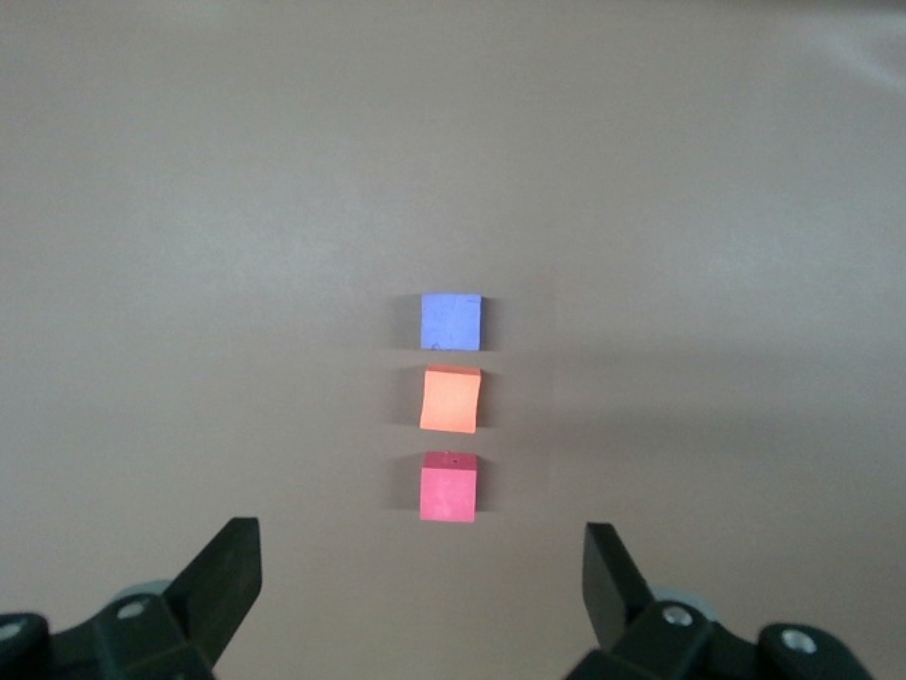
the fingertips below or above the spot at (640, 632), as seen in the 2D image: Above.
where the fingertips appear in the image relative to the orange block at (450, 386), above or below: Below.
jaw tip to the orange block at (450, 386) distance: 42.8 centimetres.
